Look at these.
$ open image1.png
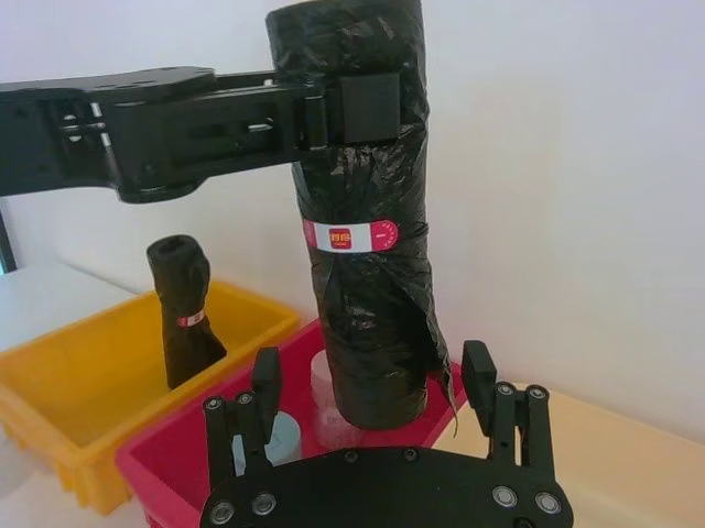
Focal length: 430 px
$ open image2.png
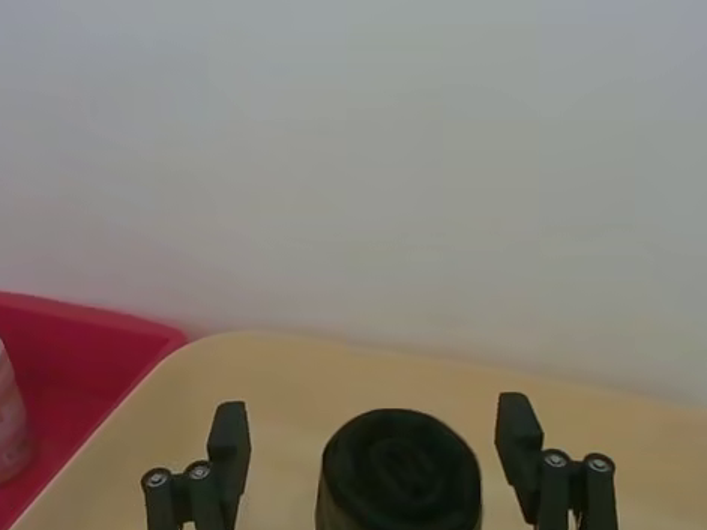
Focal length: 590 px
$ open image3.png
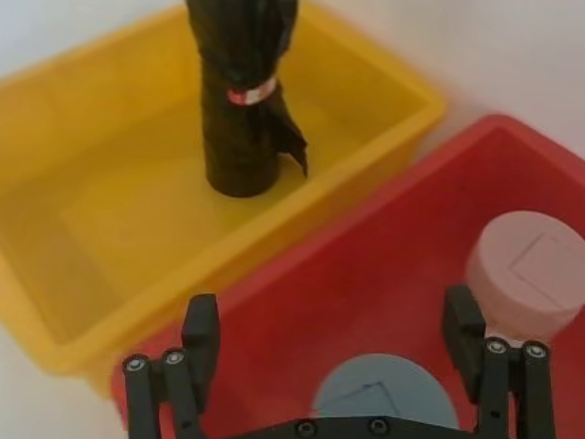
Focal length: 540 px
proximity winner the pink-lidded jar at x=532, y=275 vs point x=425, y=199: pink-lidded jar at x=532, y=275
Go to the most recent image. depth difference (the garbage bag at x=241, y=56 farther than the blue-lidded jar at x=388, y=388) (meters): 0.055
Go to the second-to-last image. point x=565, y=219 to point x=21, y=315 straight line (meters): 0.342
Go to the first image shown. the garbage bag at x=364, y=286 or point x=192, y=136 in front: point x=192, y=136
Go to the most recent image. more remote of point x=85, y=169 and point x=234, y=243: point x=85, y=169
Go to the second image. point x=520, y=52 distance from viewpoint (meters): 0.277
